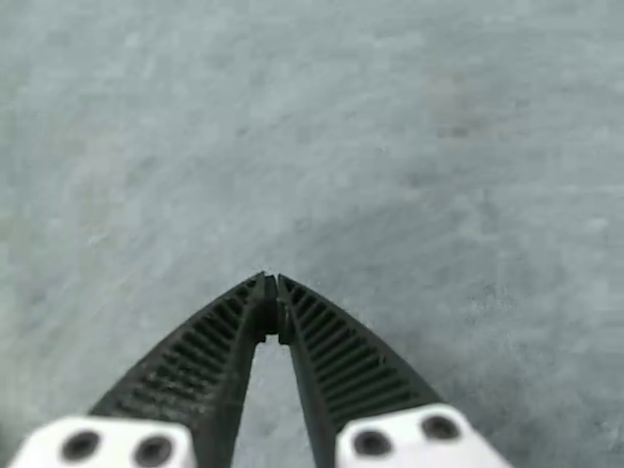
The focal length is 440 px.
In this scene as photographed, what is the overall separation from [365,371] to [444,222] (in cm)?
10.9

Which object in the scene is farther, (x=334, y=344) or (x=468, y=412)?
(x=468, y=412)

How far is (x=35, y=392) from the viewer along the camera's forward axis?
159 mm

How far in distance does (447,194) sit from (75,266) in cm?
15.3

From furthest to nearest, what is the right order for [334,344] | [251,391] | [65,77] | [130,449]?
[65,77]
[251,391]
[334,344]
[130,449]

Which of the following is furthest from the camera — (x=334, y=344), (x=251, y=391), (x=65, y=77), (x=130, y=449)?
(x=65, y=77)

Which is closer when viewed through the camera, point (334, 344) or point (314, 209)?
point (334, 344)

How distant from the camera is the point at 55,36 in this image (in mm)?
193

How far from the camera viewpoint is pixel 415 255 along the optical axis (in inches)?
7.15

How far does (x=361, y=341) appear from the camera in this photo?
0.336 ft

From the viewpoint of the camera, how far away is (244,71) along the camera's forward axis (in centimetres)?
19.8

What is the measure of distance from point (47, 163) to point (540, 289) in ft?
0.677

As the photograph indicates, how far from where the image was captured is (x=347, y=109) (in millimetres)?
197

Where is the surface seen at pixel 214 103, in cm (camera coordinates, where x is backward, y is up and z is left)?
(-19.3, 5.4, 3.9)

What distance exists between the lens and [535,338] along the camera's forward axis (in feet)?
0.577

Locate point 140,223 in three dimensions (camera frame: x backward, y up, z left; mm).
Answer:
(-177, 2, 66)

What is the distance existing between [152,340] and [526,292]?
0.486ft

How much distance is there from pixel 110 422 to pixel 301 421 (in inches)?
3.86

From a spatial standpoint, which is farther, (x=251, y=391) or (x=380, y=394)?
(x=251, y=391)

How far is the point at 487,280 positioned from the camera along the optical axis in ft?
0.594

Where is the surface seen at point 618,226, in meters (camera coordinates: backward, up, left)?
(-0.192, 0.001, -0.135)

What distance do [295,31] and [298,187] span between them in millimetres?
76

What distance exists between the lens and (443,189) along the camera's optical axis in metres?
0.190
